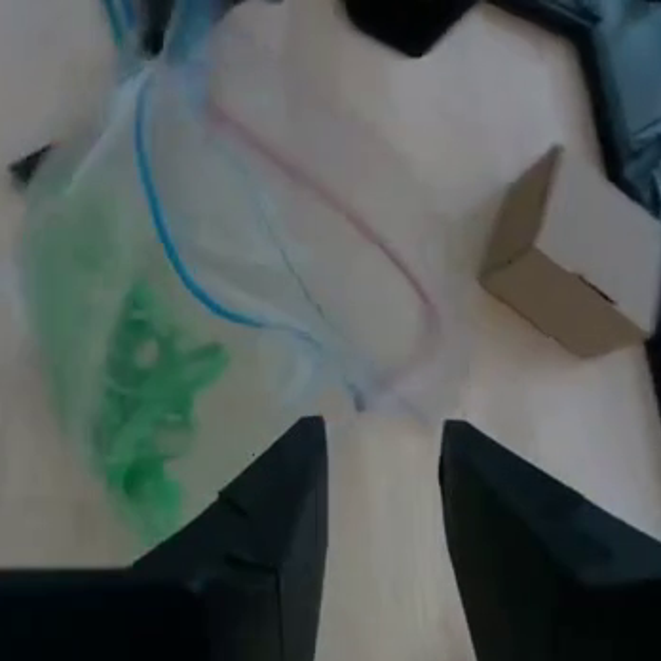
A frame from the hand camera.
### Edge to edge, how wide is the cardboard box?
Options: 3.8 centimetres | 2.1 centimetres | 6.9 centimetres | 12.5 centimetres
12.5 centimetres

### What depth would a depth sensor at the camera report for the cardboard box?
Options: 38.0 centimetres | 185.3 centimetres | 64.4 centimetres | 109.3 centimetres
38.0 centimetres

